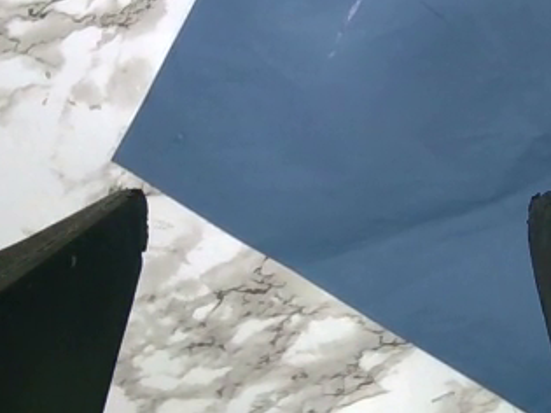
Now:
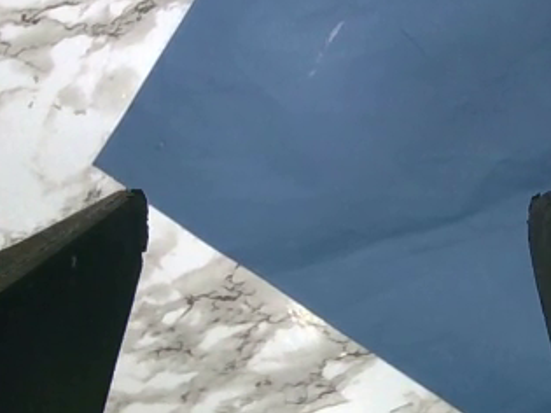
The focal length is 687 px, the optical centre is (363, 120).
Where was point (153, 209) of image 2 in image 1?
[172, 204]
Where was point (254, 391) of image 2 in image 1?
[290, 384]
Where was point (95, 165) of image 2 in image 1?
[114, 161]
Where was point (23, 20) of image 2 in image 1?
[30, 14]
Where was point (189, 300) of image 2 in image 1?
[219, 294]
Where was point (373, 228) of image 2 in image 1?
[405, 213]
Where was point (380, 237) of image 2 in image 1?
[412, 222]
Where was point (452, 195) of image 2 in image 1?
[486, 175]
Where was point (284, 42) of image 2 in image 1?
[301, 23]
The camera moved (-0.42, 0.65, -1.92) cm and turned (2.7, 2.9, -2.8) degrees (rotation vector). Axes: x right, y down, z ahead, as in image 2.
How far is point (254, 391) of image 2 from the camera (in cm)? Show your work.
Match in image 1: (290, 384)
Lens distortion: small
Without the rotation = (290, 384) rotated by (-2.7, -2.9, 2.8) degrees = (239, 419)
Disparity in y = 419 - 391 = 28 px
Pixels from centre = 419 - 120 = 299 px
Depth = (focal length * move down - pixels from centre * move ahead) / disparity = (687 * 0.65 - 299 * (-1.92)) / 28 = (446.55 - (-574.08)) / 28 = 1020.63 / 28 = 36.5 cm
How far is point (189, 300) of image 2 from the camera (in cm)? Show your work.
Match in image 1: (219, 294)
Lens distortion: small
Without the rotation = (219, 294) rotated by (-2.7, -2.9, 2.8) degrees = (171, 323)
Disparity in y = 323 - 300 = 23 px
Pixels from centre = 323 - 120 = 203 px
Depth = (focal length * move down - pixels from centre * move ahead) / disparity = (687 * 0.65 - 203 * (-1.92)) / 23 = (446.55 - (-389.76)) / 23 = 836.31 / 23 = 36.4 cm
